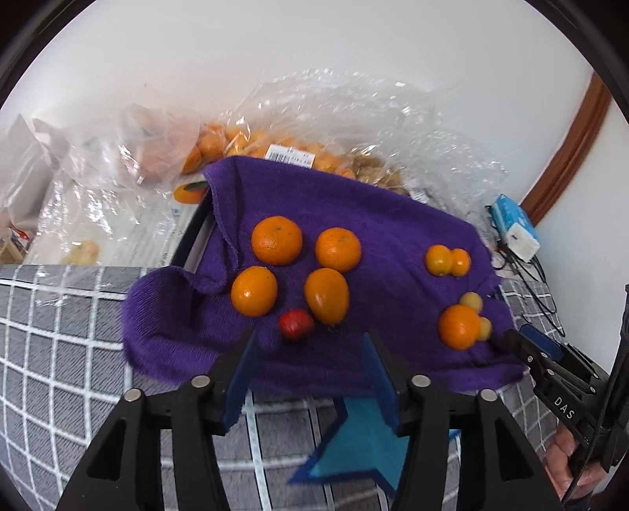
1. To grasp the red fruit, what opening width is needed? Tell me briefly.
Around 21 millimeters, I'd say.
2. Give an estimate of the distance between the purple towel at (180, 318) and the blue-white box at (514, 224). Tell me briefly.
Roughly 520 millimeters.
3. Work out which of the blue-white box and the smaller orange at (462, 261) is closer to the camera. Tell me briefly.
The smaller orange.
